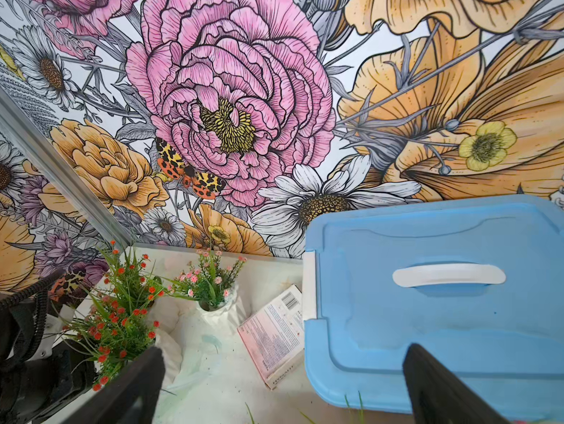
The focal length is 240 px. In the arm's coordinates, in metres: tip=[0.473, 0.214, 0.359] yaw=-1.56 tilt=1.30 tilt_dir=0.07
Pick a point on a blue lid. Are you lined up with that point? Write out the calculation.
Blue lid: at (531, 338)
Where the gripper would land if lowered vertically: below the image
Offset right in the image: about 0.199 m
Offset up in the image: about 0.060 m
Image right, in the arm's axes = (cos(yaw), sin(yaw)) = (cos(-1.56), sin(-1.56)) = (0.011, -1.000)
Image up, in the arm's axes = (-sin(yaw), cos(yaw)) = (1.000, 0.011)
Move = offset right * image right + offset up * image up = 0.199 * (0.011, -1.000) + 0.060 * (1.000, 0.011) = (0.062, -0.198) m
Goal = tip + move = (0.473, 0.214) + (0.062, -0.198) = (0.535, 0.016) m
Distance to move = sqrt(0.062^2 + (-0.198)^2) = 0.207 m
Lined up (within 0.02 m)? 0.207 >= 0.02, so no
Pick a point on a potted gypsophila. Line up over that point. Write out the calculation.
Potted gypsophila: at (118, 329)
Where the gripper would land if lowered vertically: below the image
Offset right in the image: about -0.305 m
Offset up in the image: about 0.128 m
Image right, in the arm's axes = (cos(yaw), sin(yaw)) = (cos(-1.56), sin(-1.56)) = (0.011, -1.000)
Image up, in the arm's axes = (-sin(yaw), cos(yaw)) = (1.000, 0.011)
Move = offset right * image right + offset up * image up = -0.305 * (0.011, -1.000) + 0.128 * (1.000, 0.011) = (0.125, 0.306) m
Goal = tip + move = (0.473, 0.214) + (0.125, 0.306) = (0.598, 0.520) m
Distance to move = sqrt(0.125^2 + 0.306^2) = 0.331 m
Lined up before moving (within 0.02 m)? 0.331 >= 0.02, so no
